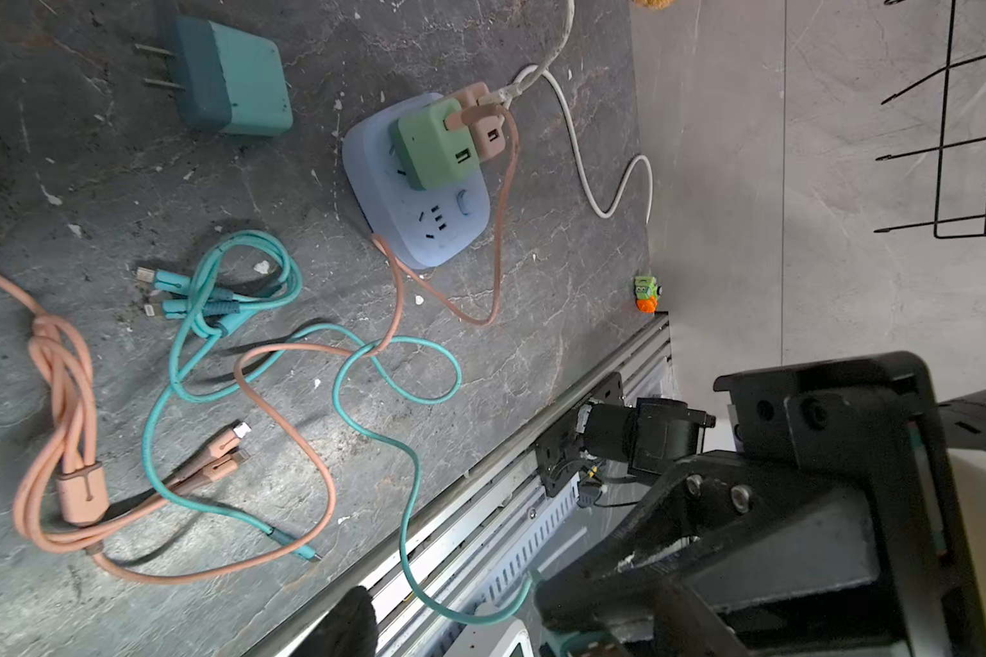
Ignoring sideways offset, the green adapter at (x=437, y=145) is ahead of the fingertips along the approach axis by 21.6 cm.
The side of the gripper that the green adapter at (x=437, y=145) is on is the left.
